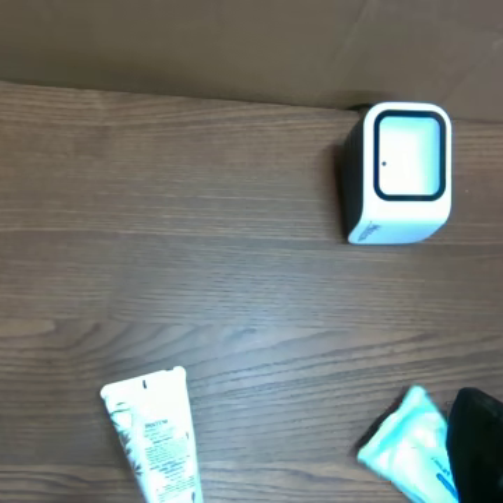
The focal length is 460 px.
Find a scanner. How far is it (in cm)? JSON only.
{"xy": [400, 171], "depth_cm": 42.5}
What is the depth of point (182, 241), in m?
0.458
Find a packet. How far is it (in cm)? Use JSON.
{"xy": [408, 446], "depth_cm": 40.8}
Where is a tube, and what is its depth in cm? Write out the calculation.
Position in the image: (157, 436)
Edge pixels: (121, 444), (195, 433)
Size in the image = sqrt((195 - 121)^2 + (444 - 433)^2) = 75 px
Physical size ≈ 6.2 cm
Distance from the camera = focal length * physical size / size in the image = 460 * 6.2 / 75 = 38.0 cm
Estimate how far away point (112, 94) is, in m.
0.499
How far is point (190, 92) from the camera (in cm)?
50.9
